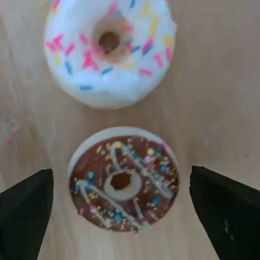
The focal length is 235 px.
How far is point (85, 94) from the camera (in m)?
0.084
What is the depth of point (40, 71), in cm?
10.1
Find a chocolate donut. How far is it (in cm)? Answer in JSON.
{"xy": [123, 179], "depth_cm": 9.7}
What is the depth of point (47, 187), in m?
0.093
